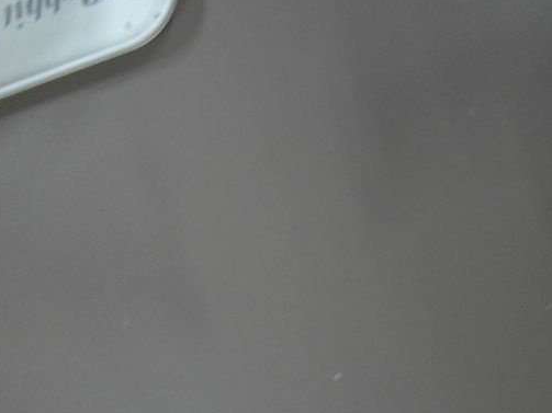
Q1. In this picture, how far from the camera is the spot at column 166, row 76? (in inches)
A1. 10.9 in

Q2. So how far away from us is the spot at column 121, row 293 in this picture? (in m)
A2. 0.274 m

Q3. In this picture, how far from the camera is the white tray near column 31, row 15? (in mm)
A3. 281 mm

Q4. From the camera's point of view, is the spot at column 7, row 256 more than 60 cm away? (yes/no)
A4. No

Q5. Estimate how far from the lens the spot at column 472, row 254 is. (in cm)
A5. 25.0 cm

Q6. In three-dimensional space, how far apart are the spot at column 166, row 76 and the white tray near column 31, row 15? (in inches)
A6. 3.2 in

